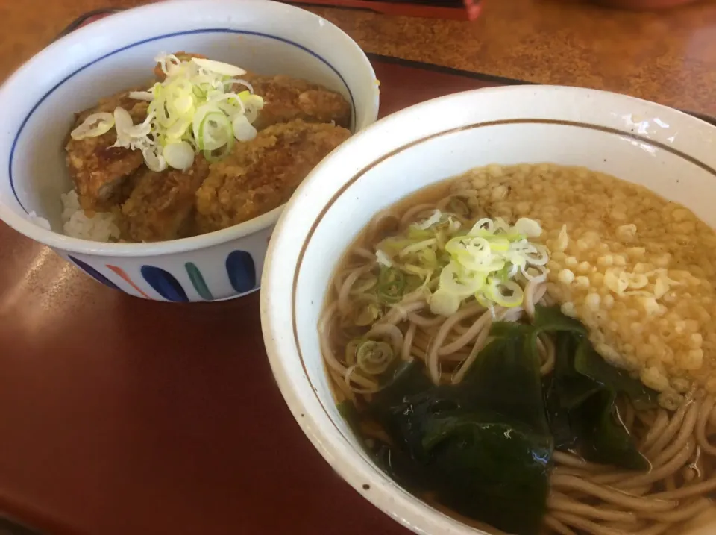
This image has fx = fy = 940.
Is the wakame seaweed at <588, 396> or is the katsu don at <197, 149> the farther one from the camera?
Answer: I think the katsu don.
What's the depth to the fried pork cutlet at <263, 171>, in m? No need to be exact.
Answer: It's roughly 0.33 meters from the lens.
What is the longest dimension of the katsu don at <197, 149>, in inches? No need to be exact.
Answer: close to 4 inches
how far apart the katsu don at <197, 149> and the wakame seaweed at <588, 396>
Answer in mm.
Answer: It comes to 165 millimeters.
